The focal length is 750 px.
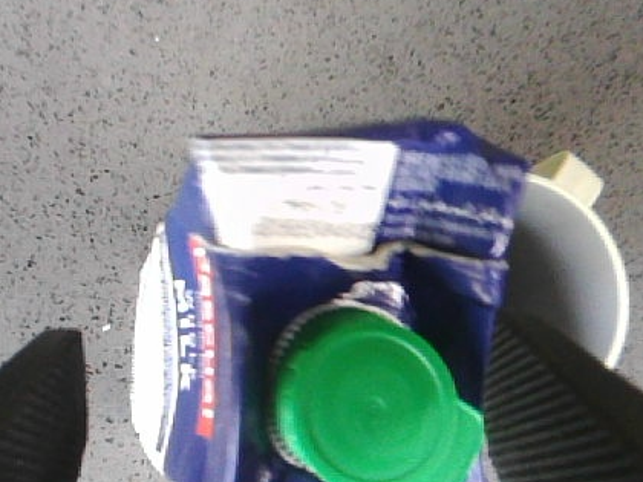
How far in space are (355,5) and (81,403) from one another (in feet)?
1.004

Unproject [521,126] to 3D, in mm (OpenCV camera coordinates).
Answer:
(102, -59, 383)

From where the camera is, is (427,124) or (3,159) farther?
(3,159)

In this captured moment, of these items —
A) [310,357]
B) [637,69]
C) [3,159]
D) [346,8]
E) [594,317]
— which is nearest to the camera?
[310,357]

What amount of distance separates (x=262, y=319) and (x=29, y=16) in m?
0.254

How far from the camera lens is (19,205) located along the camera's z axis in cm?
32.3

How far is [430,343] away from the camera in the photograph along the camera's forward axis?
0.157 metres

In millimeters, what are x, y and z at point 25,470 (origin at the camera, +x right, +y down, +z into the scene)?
(-35, 27, 90)

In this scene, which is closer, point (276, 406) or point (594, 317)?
point (276, 406)

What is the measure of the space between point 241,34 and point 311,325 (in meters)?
0.248

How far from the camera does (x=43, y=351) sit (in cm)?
10.2

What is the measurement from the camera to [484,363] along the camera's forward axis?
0.150 m

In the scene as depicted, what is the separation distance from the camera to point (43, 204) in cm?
32.6

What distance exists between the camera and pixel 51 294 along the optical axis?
32.1 centimetres

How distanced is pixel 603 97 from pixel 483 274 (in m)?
0.282

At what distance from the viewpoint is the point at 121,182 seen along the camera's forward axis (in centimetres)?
33.5

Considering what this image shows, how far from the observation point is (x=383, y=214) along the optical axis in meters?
0.151

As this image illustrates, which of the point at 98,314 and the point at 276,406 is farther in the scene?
the point at 98,314

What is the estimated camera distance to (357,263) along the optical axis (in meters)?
0.151

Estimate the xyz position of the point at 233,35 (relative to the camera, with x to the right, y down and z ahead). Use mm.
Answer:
(-43, -100, 359)

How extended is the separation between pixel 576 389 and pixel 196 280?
0.082 meters

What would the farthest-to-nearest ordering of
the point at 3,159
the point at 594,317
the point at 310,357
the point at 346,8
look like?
1. the point at 346,8
2. the point at 3,159
3. the point at 594,317
4. the point at 310,357
